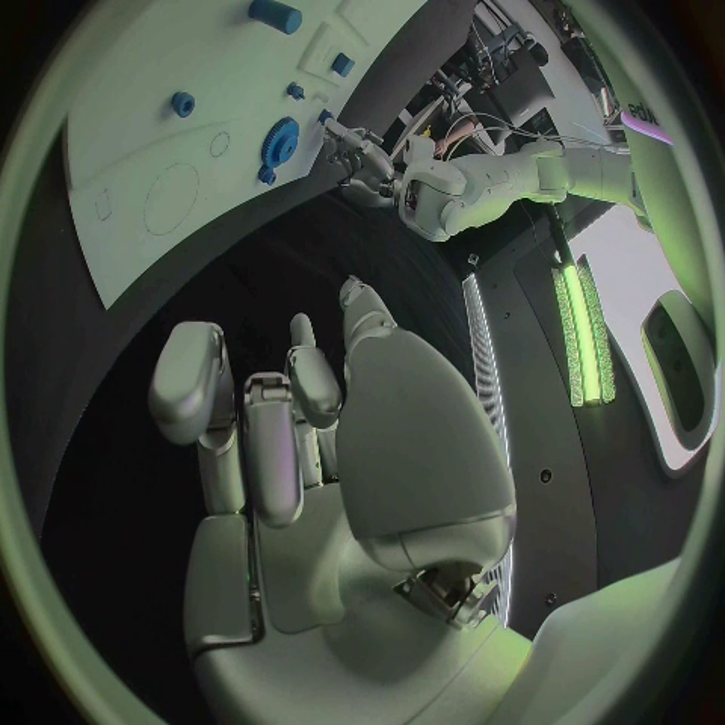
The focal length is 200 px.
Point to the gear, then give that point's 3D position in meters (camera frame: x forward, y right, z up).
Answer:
[278,147], at (0.189, -0.098, 0.215)

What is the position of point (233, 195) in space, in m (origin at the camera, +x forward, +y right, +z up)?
(0.202, -0.160, 0.173)

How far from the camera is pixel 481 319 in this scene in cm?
194.7

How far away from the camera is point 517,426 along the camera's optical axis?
45.54 inches

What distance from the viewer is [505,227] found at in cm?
206.5

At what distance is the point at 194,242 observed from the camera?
0.201 m

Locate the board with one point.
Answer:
[150, 198]

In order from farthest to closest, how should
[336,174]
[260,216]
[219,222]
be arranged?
[336,174] → [260,216] → [219,222]

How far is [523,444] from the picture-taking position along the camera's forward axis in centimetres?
106.5

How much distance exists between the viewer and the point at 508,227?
2.048 meters

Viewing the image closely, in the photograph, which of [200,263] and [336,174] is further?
[336,174]

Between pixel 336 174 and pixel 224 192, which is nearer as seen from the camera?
pixel 224 192

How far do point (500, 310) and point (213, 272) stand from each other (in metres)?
2.303

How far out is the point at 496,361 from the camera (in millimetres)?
1559

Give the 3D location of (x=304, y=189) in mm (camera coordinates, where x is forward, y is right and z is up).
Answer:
(427, -130, 343)

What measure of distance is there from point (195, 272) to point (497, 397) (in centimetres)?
181.5

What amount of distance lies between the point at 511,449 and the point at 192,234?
1692mm

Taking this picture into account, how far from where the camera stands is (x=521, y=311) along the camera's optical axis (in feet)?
5.072

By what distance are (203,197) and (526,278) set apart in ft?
8.351
